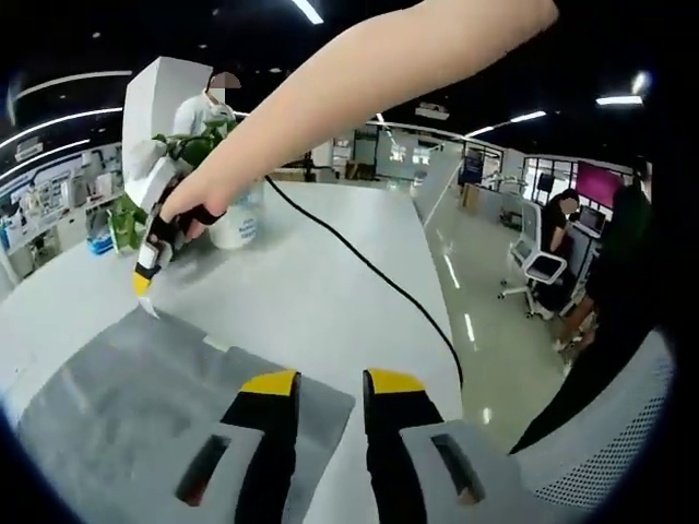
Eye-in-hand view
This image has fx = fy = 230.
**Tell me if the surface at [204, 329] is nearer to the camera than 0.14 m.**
No.

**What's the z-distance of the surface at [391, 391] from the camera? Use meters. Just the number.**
0.086

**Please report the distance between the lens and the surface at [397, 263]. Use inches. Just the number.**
17.9

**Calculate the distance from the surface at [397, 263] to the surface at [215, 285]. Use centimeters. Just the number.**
33.8

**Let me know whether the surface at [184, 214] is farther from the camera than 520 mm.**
No.

